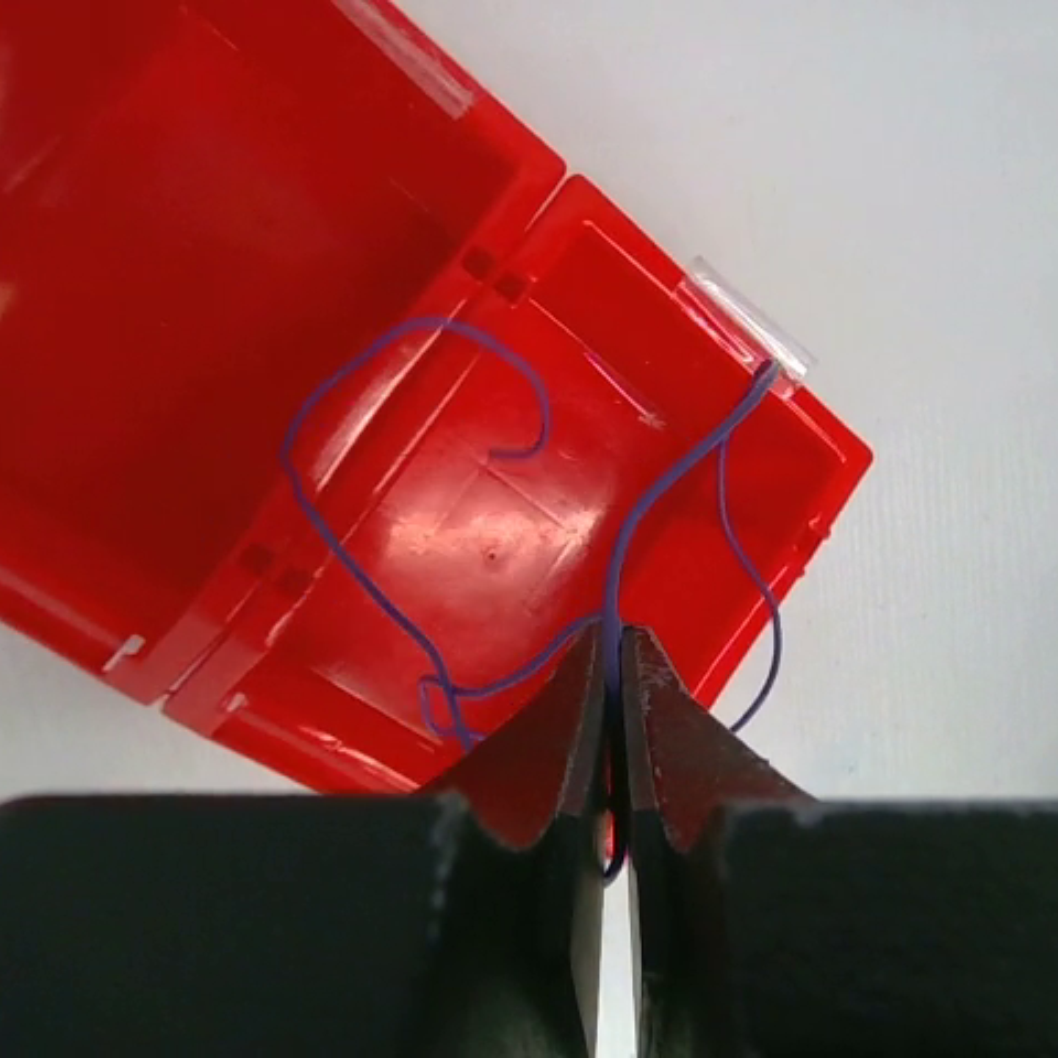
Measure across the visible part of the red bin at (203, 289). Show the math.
Physical size: about 17.4 cm
Edges: (24, 632), (435, 43)
Apparent size = sqrt((435 - 24)^2 + (632 - 43)^2) = 718 px
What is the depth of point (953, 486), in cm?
36.6
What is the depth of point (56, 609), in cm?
21.3
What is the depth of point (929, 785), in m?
0.379
